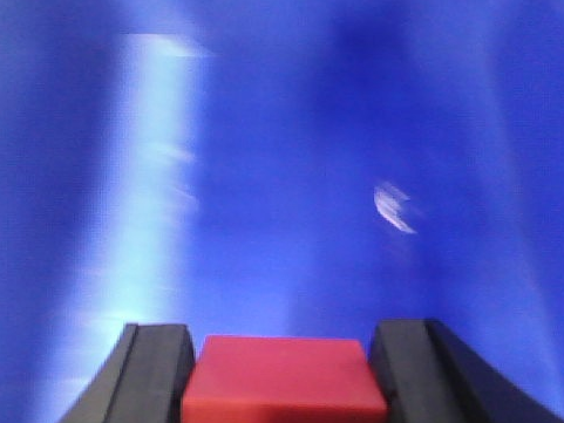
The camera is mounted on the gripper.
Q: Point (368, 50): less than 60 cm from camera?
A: Yes.
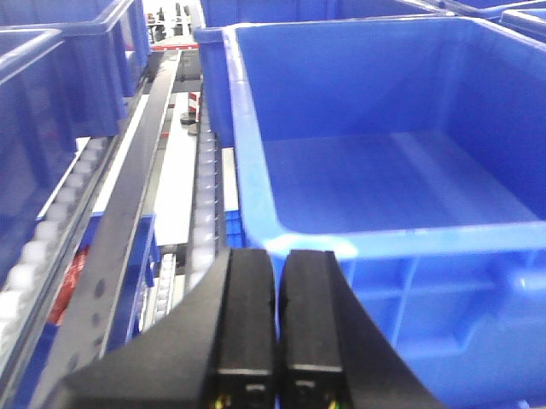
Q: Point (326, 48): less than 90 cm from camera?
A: Yes.
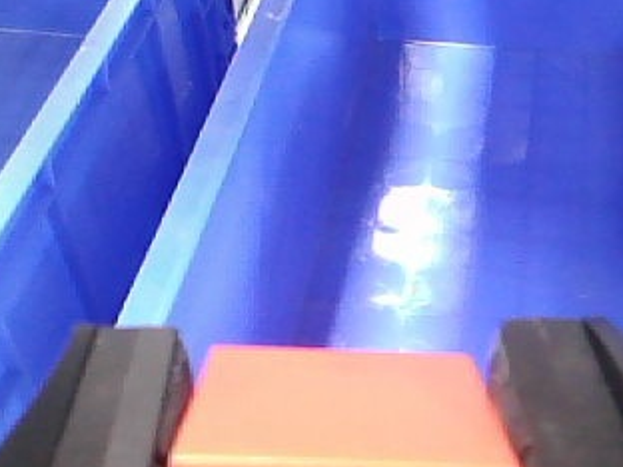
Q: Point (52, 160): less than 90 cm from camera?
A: Yes.
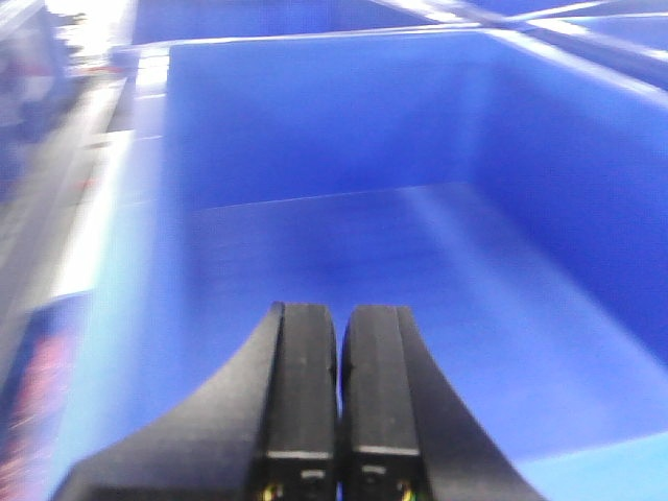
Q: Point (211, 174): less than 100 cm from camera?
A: Yes.
